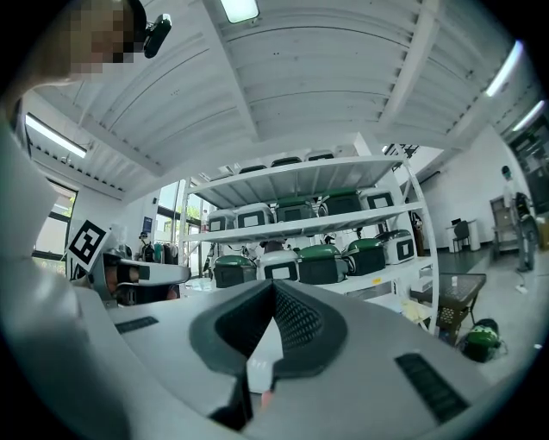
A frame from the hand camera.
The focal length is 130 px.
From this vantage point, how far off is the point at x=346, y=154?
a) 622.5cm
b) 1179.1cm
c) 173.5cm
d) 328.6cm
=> d)
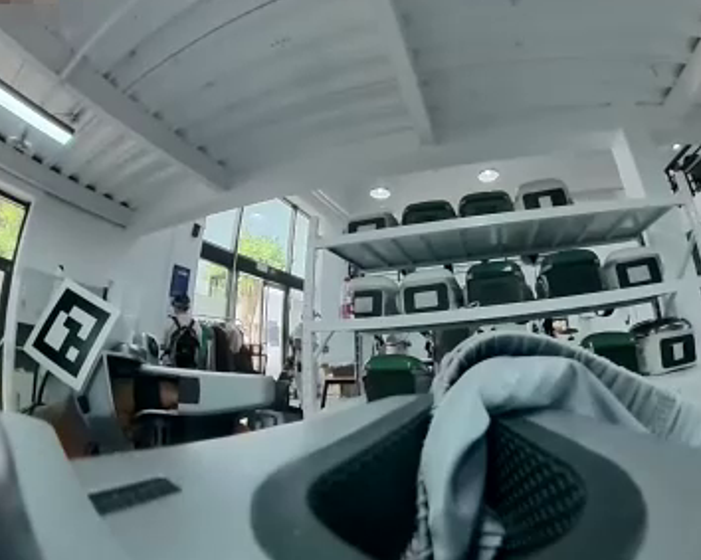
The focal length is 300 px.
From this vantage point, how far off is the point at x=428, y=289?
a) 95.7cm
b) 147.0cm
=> b)
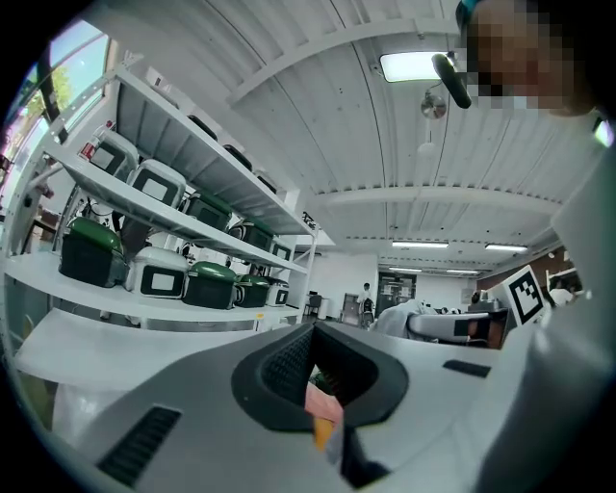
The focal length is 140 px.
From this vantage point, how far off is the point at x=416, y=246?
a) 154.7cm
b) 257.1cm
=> b)
